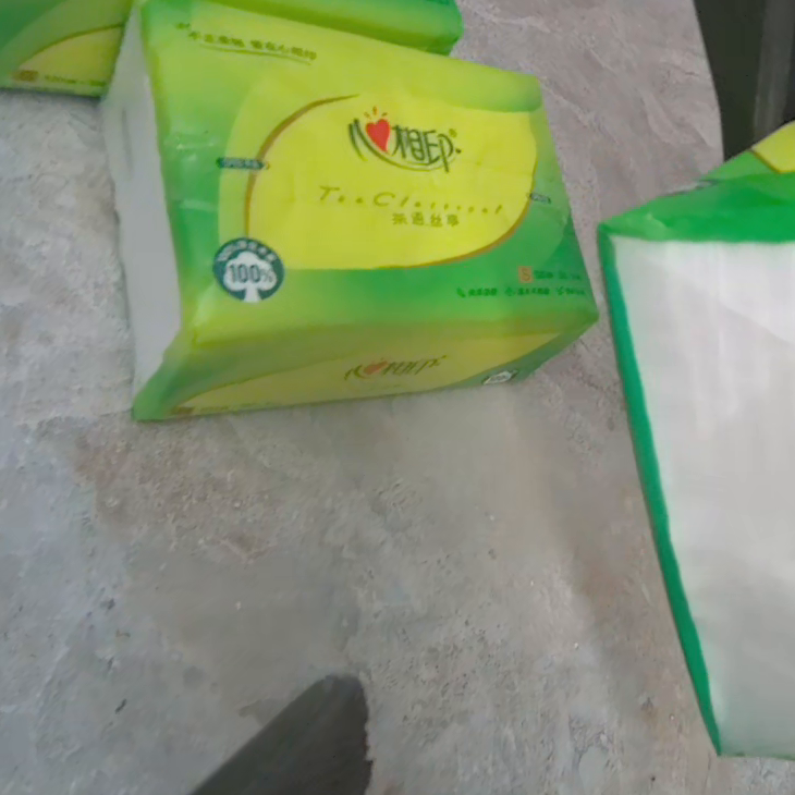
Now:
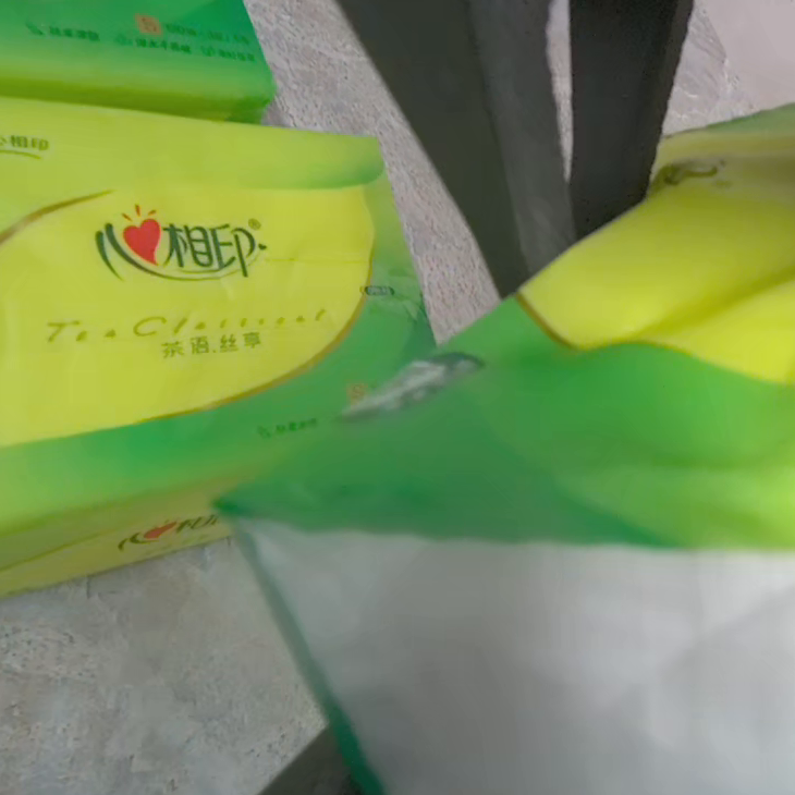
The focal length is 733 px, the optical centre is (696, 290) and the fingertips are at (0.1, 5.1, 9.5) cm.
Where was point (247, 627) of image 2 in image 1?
[422, 466]
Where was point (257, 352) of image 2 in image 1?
[455, 230]
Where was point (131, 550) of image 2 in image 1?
[349, 384]
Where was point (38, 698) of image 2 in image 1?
[280, 489]
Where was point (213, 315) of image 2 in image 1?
[426, 197]
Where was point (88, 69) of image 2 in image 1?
[337, 2]
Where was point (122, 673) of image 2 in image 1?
[335, 483]
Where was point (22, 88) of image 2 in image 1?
[296, 13]
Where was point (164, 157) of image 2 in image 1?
[392, 74]
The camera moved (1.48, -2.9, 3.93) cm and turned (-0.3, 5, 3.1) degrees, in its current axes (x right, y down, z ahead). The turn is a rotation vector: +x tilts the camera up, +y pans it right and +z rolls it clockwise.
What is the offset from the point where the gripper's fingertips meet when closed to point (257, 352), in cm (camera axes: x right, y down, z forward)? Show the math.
Same point in image 1: (455, 230)
Lens distortion: small
With the camera's turn undone = (455, 230) rotated by (0.3, -5, -3.1) degrees = (379, 239)
Parallax in x = 379 - 257 = 122 px
Pixels from centre = 379 - 696 = -317 px
Depth = (focal length * move right - pixels from centre * move ahead) / parallax = (733 * 1.48 - (-317) * 3.93) / 122 = (1084.84 - (-1245.81)) / 122 = 2330.65 / 122 = 19.1 cm
Right of the camera = (x - centre x) * depth / focal length = (257 - 696) * 19.1 / 733 = -11.4 cm
Down from the camera = (y - centre y) * depth / focal length = (352 - 290) * 19.1 / 733 = 1.6 cm
Offset = (right, down, depth) - fingertips = (-11.4, 1.6, 19.1) - (0.1, 5.1, 9.5) = (-11.5, -3.5, 9.6) cm
Would closing now pinch that exact spot? no
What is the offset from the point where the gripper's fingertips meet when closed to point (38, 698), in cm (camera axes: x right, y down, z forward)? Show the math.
Same point in image 1: (280, 489)
Lens distortion: small
With the camera's turn undone = (280, 489) rotated by (0.3, -5, -3.1) degrees = (204, 521)
Parallax in y = 521 - 698 = -177 px
Pixels from centre = 521 - 290 = 231 px
Depth = (focal length * move down - pixels from centre * move ahead) / parallax = (733 * (-2.9) - 231 * 3.93) / (-177) = (-2125.7 - 907.83) / (-177) = -3033.53 / (-177) = 17.1 cm
Right of the camera ≈ -15.4 cm
Down from the camera ≈ 8.8 cm
Offset = (right, down, depth) - fingertips = (-15.4, 8.8, 17.1) - (0.1, 5.1, 9.5) = (-15.5, 3.7, 7.6) cm
Would closing now pinch that exact spot? no
